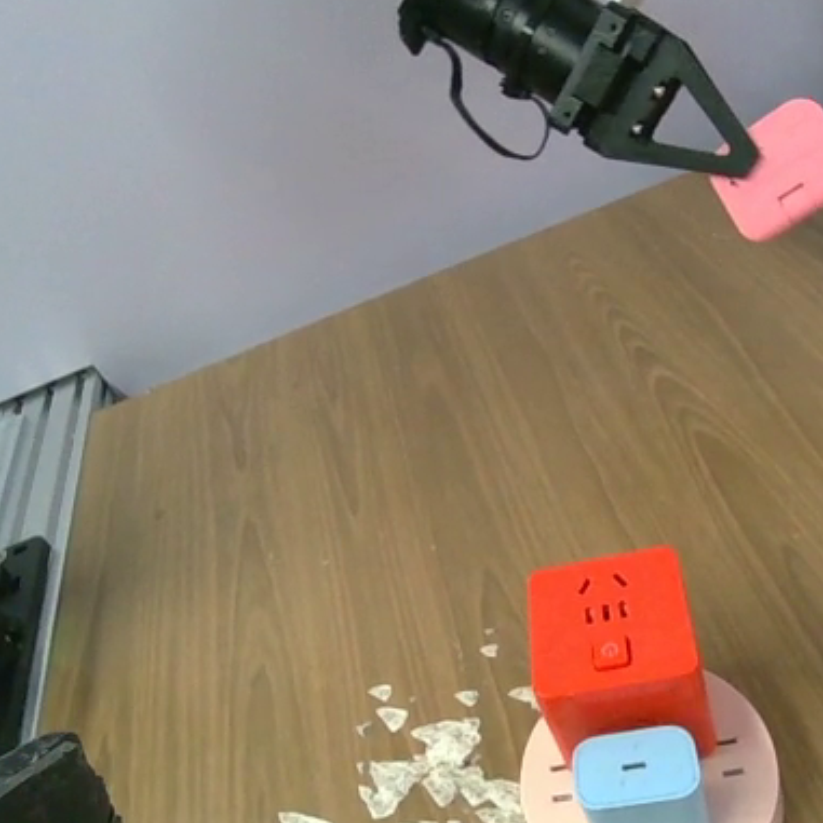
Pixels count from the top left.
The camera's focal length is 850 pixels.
Would 0.1 metres of travel straight ahead put the fingertips short of the red cube adapter? (Y/N)
Y
Quick one: left or right to line the gripper up with the light-blue plug?
right
which way from the red cube adapter is the gripper in the image, left or right?
left
Ignoring horizontal offset, is the light-blue plug down or up from the red cube adapter in the frame?
down
